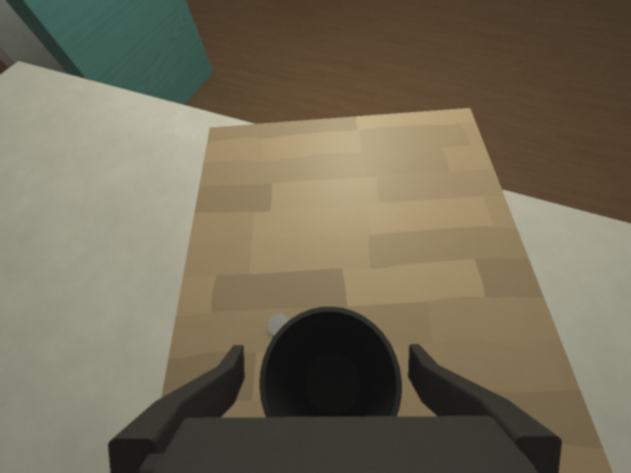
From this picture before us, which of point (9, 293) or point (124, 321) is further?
point (9, 293)

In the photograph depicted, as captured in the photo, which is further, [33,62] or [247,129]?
[33,62]

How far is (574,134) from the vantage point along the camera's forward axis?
4.041 feet

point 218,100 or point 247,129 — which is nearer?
point 247,129

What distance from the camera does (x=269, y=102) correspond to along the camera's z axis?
1436mm

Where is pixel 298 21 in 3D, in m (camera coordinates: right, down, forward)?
(-0.100, -1.254, 1.744)

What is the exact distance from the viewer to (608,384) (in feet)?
0.826

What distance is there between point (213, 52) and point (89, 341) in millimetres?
1791

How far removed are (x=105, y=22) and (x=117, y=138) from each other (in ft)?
3.111

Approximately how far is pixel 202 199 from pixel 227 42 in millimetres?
1724

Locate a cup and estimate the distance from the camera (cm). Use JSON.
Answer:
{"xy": [330, 368], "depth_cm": 26.7}

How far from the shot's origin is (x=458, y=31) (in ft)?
5.260

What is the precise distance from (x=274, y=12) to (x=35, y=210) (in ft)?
6.386

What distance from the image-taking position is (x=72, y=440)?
258 mm

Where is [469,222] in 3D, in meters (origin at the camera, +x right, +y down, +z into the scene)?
(0.170, -0.016, 0.329)

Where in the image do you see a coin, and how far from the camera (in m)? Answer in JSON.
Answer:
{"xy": [276, 323], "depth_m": 0.290}

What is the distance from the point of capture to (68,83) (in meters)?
0.492

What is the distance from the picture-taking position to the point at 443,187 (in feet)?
1.155

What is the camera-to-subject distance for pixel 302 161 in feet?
1.261
